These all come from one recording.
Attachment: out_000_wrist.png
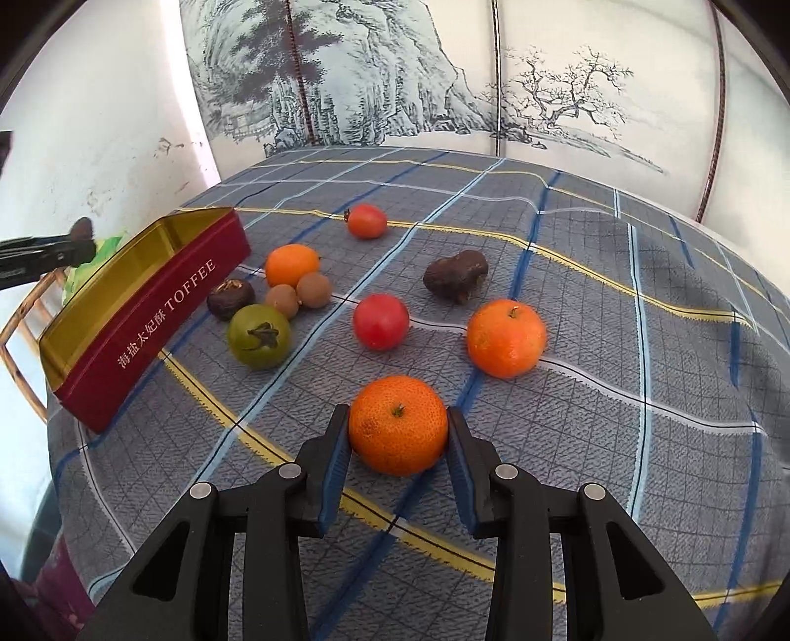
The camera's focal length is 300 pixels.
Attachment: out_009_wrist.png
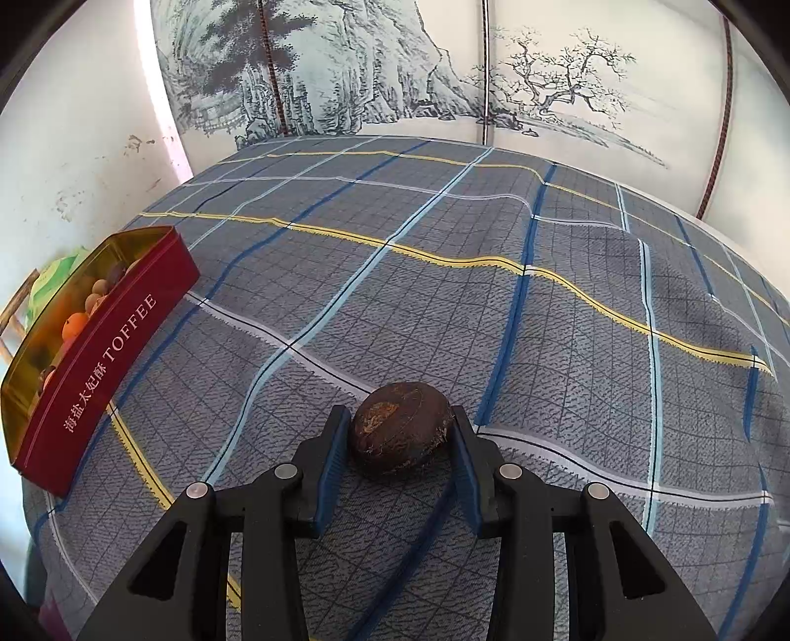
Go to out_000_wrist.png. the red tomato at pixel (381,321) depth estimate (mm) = 157
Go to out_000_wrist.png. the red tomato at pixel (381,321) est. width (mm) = 31
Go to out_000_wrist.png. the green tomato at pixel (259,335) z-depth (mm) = 149
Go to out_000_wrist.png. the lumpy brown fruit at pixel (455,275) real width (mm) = 38
